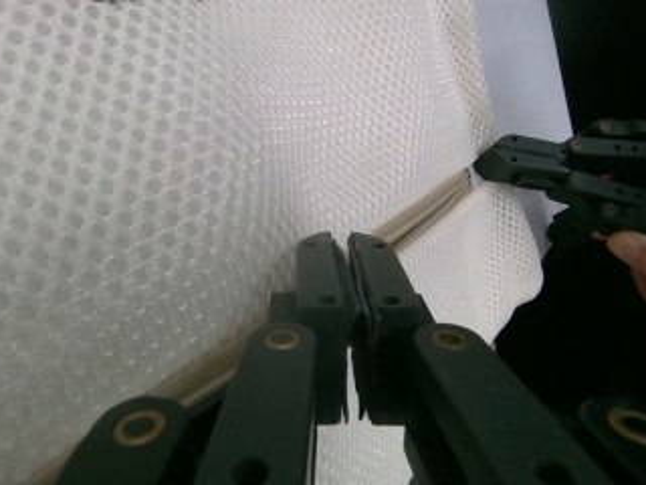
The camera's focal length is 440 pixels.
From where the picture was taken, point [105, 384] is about 9 cm away.
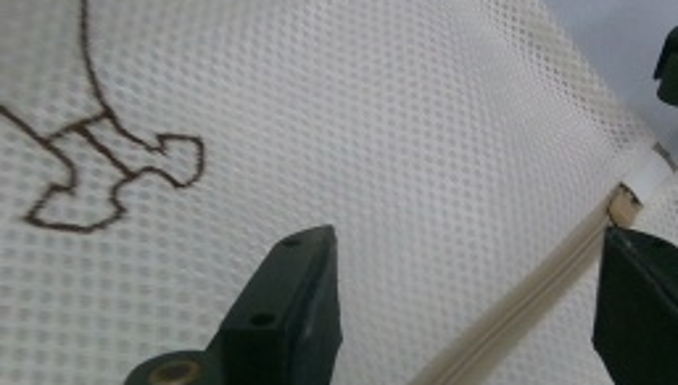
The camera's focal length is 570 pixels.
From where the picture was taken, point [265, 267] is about 9 cm away.
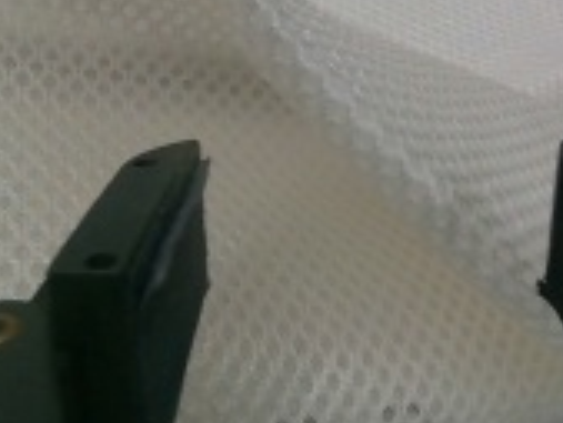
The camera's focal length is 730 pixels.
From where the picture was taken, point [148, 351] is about 8 cm away.
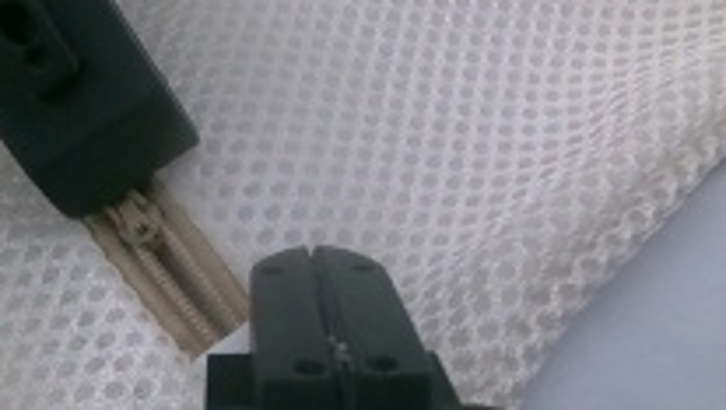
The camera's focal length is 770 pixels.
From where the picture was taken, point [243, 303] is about 11 cm away.
